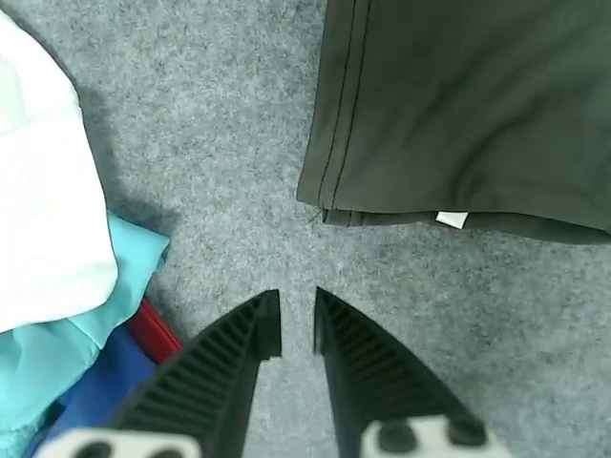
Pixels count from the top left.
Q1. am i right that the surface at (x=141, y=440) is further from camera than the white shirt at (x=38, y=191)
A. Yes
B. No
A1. B

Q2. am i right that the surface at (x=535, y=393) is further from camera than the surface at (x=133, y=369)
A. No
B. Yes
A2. B

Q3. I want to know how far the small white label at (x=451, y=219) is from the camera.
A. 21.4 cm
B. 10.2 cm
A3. A

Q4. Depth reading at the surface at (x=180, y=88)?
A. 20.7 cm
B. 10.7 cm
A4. A

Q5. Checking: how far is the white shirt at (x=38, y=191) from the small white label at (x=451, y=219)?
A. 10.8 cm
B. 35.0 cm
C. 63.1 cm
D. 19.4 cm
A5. D

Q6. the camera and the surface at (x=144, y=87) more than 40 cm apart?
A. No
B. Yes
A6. A

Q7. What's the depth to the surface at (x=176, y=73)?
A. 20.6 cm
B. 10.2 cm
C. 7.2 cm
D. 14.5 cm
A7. A

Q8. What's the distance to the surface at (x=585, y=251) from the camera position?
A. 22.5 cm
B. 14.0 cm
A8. A

